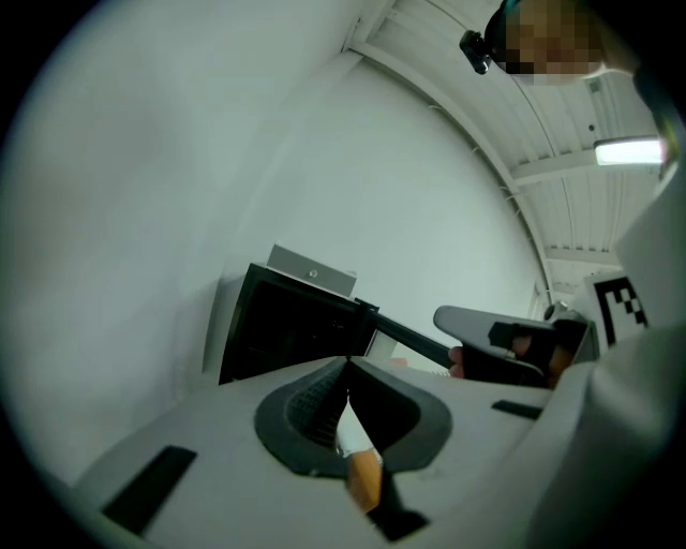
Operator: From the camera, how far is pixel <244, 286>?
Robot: approximately 36.3 centimetres
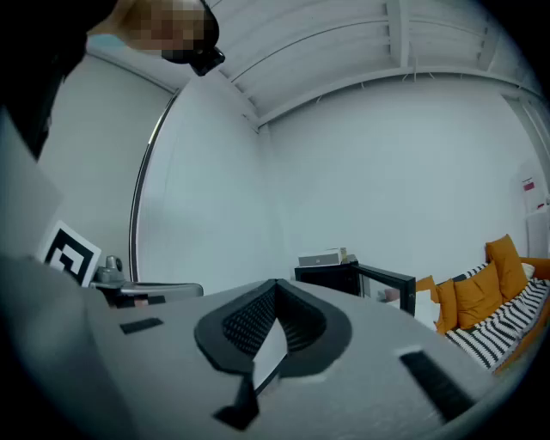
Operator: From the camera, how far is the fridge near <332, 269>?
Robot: approximately 65.0 centimetres
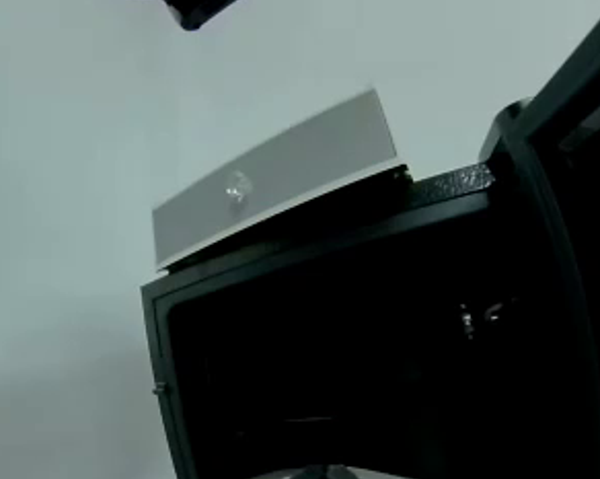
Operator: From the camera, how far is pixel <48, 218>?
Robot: approximately 52.5 centimetres
